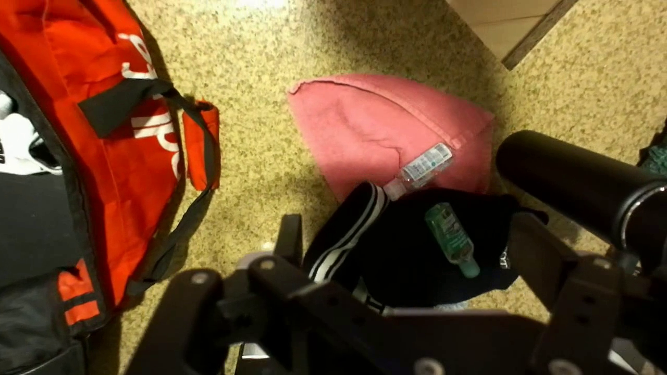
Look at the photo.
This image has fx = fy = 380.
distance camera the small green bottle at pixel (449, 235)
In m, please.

0.497 metres

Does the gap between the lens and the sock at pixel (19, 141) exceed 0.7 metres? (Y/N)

N

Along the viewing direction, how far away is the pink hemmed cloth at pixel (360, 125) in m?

0.486 metres

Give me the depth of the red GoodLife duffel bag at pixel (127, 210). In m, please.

0.403 metres

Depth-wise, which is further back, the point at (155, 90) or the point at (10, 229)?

the point at (10, 229)

